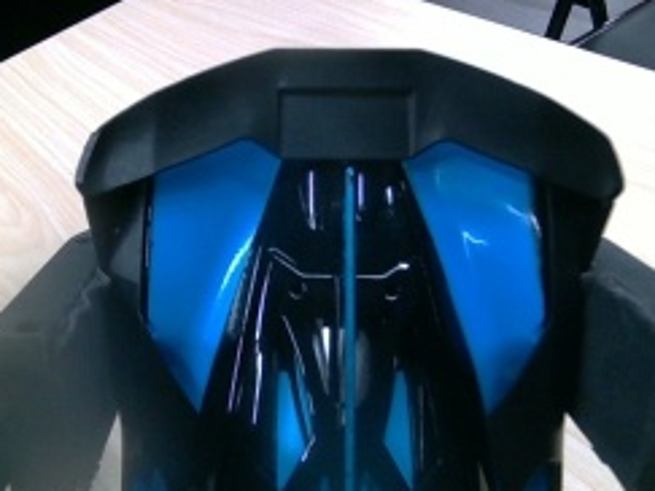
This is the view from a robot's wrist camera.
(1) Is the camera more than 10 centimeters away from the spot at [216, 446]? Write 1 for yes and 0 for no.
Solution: 0
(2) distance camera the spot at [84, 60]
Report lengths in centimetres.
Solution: 47 centimeters
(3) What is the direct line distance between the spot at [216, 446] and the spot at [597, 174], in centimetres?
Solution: 6 centimeters
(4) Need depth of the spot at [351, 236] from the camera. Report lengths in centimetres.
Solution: 8 centimeters
